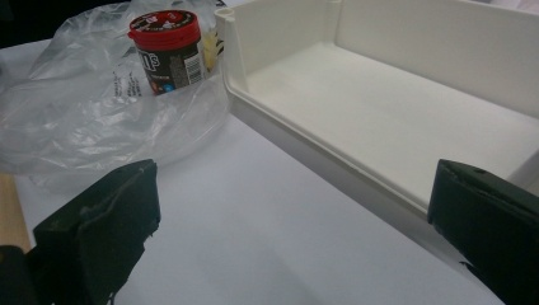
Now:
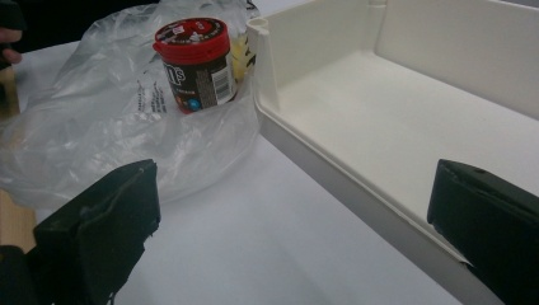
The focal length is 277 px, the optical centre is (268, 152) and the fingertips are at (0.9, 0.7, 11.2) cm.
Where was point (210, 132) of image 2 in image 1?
[184, 107]
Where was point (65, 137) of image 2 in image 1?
[44, 120]
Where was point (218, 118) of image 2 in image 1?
[191, 95]
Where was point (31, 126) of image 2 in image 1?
[9, 108]
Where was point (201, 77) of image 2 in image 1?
[175, 63]
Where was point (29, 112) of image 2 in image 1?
[8, 93]
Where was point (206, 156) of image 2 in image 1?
[182, 129]
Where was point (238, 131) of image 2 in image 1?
[210, 106]
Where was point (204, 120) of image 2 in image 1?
[178, 97]
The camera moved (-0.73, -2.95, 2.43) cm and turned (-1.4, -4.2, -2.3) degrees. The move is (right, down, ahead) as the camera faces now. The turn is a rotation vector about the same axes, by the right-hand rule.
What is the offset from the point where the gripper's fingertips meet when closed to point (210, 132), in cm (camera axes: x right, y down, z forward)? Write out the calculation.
In image 1: (184, 107)
Lens distortion: small
With the camera's turn undone = (184, 107) rotated by (1.4, 4.2, 2.3) degrees = (207, 98)
Shift in y = 98 - 132 = -34 px
Pixels from centre = 98 - 152 = -54 px
Depth = (focal length × move down - pixels from centre × move ahead) / shift = (277 × (-2.95) - (-54) × 2.43) / (-34) = (-817.15 - (-131.22)) / (-34) = -685.93 / (-34) = 20.2 cm
Right of the camera = (x - centre x) × depth / focal length = (210 - 268) × 20.2 / 277 = -4.2 cm
Down from the camera = (y - centre y) × depth / focal length = (132 - 152) × 20.2 / 277 = -1.5 cm
Offset = (right, down, depth) - fingertips = (-4.2, -1.5, 20.2) - (0.9, 0.7, 11.2) = (-5.1, -2.2, 9.0) cm
If I closed now, would that point be between the fingertips? no
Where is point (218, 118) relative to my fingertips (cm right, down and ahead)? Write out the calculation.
In image 1: (191, 95)
Lens distortion: small
With the camera's turn undone = (191, 95) rotated by (1.4, 4.2, 2.3) degrees = (215, 86)
Shift in y = 86 - 118 = -32 px
Pixels from centre = 86 - 152 = -66 px
Depth = (focal length × move down - pixels from centre × move ahead) / shift = (277 × (-2.95) - (-66) × 2.43) / (-32) = (-817.15 - (-160.38)) / (-32) = -656.77 / (-32) = 20.5 cm
Right of the camera = (x - centre x) × depth / focal length = (218 - 268) × 20.5 / 277 = -3.7 cm
Down from the camera = (y - centre y) × depth / focal length = (118 - 152) × 20.5 / 277 = -2.5 cm
Offset = (right, down, depth) - fingertips = (-3.7, -2.5, 20.5) - (0.9, 0.7, 11.2) = (-4.6, -3.2, 9.3) cm
If I closed now, would that point be between the fingertips? no
